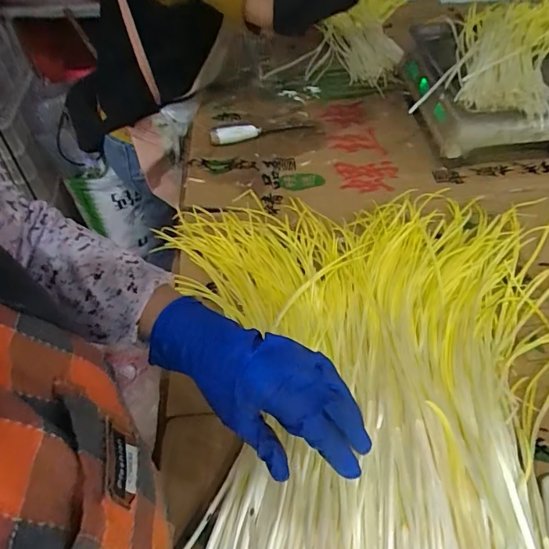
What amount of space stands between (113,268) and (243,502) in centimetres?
23.9

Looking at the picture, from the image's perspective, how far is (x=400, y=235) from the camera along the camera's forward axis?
1.978ft

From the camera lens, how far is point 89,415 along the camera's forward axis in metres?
0.246

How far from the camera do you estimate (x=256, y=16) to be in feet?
1.950

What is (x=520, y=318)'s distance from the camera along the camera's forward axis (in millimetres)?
550

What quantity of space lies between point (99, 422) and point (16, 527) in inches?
2.67

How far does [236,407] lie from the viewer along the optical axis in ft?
1.143

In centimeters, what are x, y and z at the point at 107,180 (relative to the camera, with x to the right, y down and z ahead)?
(-54.4, -30.7, 146.8)

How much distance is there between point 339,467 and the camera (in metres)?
0.347

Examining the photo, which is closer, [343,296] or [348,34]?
[343,296]

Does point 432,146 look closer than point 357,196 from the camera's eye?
No

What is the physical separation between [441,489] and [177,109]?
75.9 cm

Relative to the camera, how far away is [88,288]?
1.185ft

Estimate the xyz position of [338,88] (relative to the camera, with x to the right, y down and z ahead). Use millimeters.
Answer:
(132, -386, 937)

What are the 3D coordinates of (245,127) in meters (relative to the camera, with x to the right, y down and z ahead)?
(-0.051, -0.262, 0.804)

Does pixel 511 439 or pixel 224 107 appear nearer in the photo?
pixel 511 439

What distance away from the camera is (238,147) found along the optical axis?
0.790m

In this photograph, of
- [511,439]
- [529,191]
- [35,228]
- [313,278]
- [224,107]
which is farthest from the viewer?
[224,107]

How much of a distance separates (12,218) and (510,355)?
510 millimetres

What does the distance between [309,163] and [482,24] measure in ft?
1.511

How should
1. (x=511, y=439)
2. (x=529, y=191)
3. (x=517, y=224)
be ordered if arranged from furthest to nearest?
1. (x=529, y=191)
2. (x=517, y=224)
3. (x=511, y=439)

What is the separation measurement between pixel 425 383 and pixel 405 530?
5.19 inches

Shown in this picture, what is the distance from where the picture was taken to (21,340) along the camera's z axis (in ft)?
0.810
